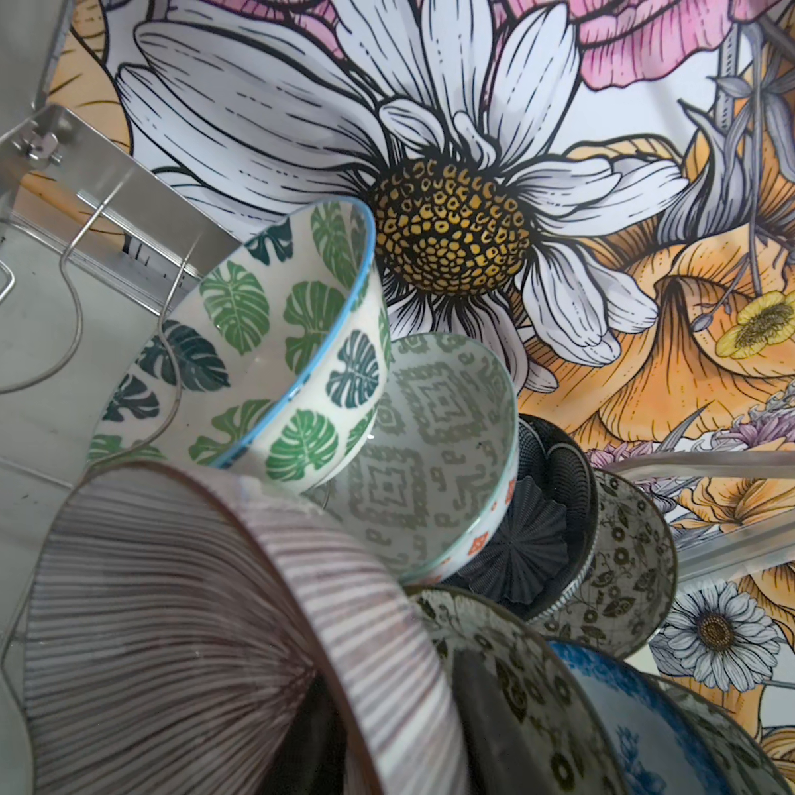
Counting only the direction the gripper points, the grey geometric bowl located at (428, 448) is ahead of the jaw tips by fourteen centimetres.
With respect to the fingers, the grey geometric bowl located at (428, 448) is located on the right.
